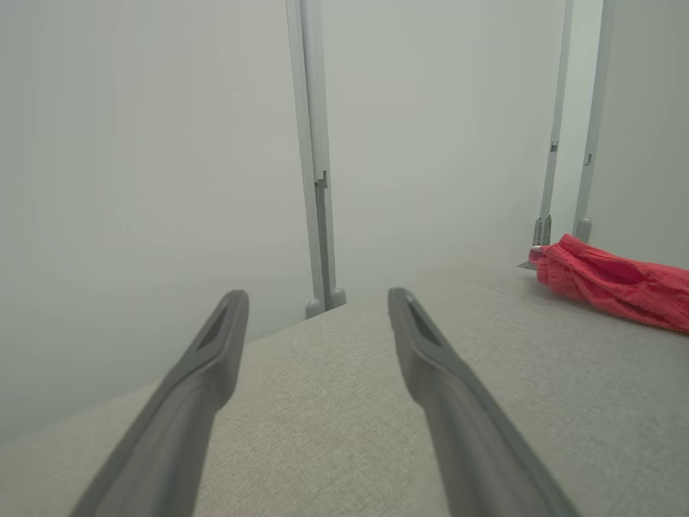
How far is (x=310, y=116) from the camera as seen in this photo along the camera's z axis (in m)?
0.663

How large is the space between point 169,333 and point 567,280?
1.845ft

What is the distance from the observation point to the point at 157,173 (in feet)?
1.664

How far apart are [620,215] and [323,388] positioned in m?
1.231

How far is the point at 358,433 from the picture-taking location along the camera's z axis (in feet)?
0.729

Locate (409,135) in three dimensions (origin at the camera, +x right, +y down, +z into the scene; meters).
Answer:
(0.146, -0.279, 0.822)

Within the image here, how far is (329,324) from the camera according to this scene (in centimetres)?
38.7

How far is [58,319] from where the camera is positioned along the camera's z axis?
0.455m

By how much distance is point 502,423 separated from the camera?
0.063m

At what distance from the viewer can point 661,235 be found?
3.418ft

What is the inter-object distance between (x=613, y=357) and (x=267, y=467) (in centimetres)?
28.5

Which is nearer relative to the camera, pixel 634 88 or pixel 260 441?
pixel 260 441

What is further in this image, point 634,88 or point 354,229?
point 634,88

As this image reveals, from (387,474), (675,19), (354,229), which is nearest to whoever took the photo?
(387,474)

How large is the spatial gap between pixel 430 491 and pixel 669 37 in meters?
1.286

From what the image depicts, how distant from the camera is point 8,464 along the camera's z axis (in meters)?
0.216

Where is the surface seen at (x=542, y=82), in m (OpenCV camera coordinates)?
(0.601, -0.535, 1.113)
